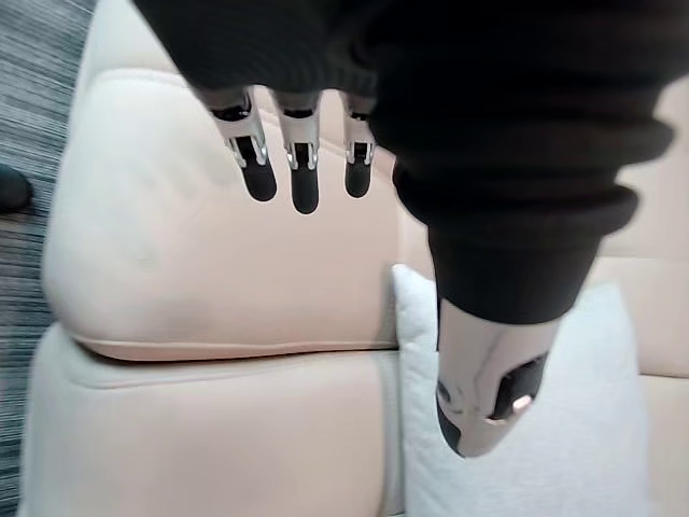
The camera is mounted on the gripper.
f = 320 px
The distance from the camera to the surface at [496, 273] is 2.2 in.
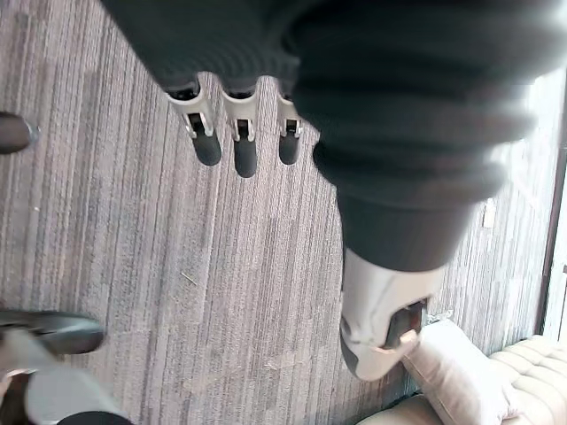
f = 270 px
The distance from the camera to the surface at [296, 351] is 30.4 in.
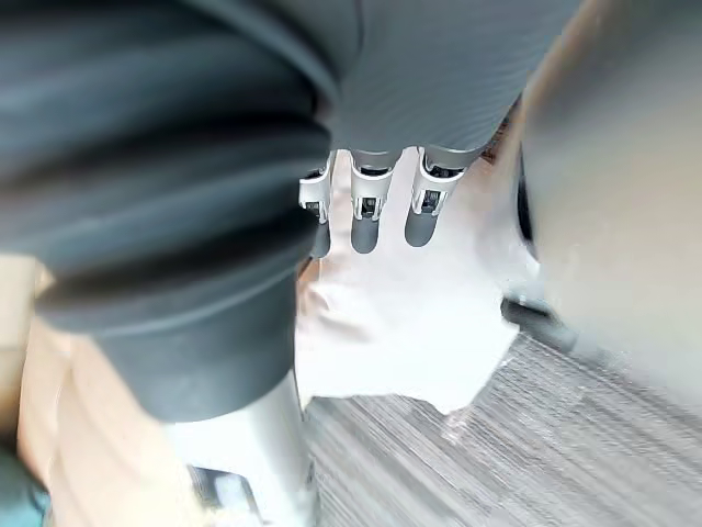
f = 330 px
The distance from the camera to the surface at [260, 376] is 2.7 in.
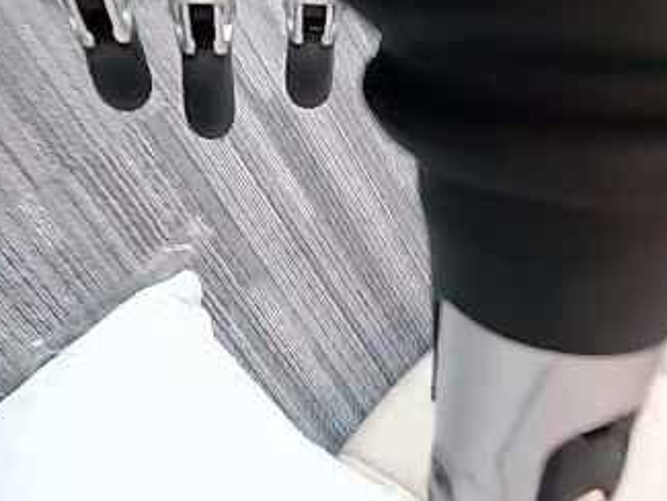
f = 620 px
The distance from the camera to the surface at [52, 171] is 20.7 in.
